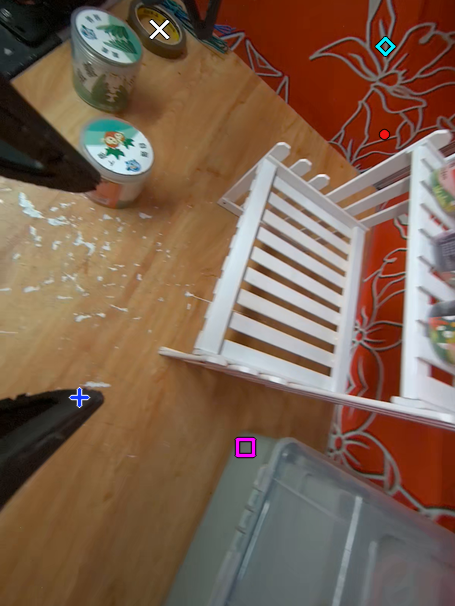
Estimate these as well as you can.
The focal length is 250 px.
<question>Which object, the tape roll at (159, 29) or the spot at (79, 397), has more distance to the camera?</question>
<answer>the tape roll at (159, 29)</answer>
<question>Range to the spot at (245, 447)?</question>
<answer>about 38.8 cm</answer>
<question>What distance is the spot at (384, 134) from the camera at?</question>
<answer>about 66.1 cm</answer>
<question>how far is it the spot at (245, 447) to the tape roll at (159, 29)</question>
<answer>about 75.6 cm</answer>
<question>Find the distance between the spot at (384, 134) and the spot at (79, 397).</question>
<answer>about 87.9 cm</answer>
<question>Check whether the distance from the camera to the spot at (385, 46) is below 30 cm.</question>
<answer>no</answer>
